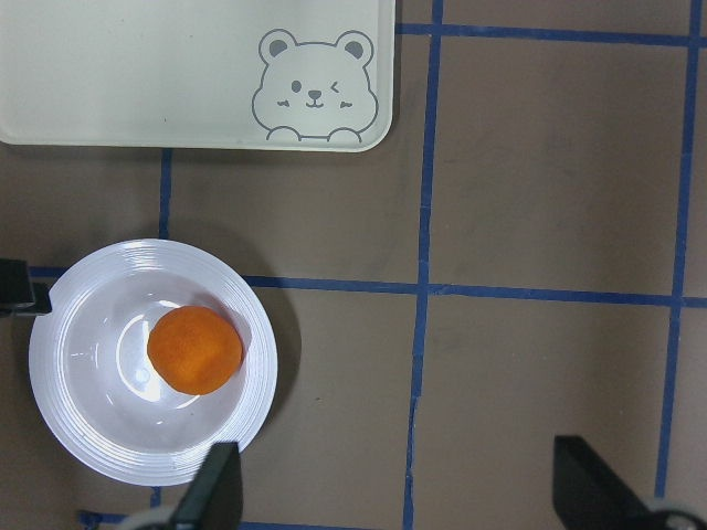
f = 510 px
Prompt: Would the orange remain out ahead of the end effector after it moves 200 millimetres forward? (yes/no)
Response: Yes.

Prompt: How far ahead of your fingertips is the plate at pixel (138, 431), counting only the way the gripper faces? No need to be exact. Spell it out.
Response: Three hundred seven millimetres.

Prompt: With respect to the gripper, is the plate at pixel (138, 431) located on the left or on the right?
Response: Left.

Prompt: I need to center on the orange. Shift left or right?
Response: Left.

